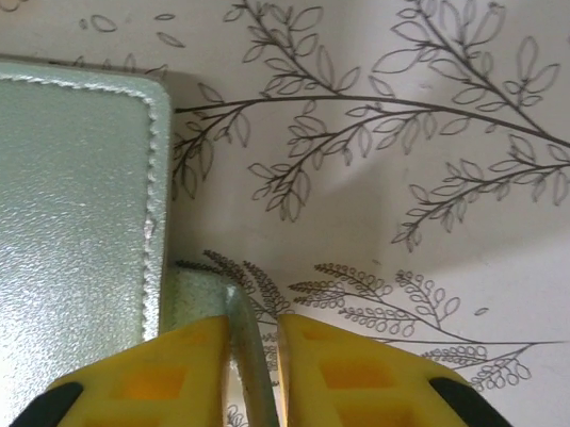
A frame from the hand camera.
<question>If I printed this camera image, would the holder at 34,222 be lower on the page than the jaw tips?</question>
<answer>No.</answer>
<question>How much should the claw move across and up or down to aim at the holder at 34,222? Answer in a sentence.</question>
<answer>The sideways and vertical offset from the gripper's axis to the holder at 34,222 is 1.9 inches left and 1.0 inches up.</answer>
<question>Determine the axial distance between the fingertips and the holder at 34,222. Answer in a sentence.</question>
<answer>Ignoring sideways offset, the holder at 34,222 is ahead of the fingertips along the approach axis by 0.3 inches.</answer>
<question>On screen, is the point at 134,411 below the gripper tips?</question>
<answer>Yes.</answer>
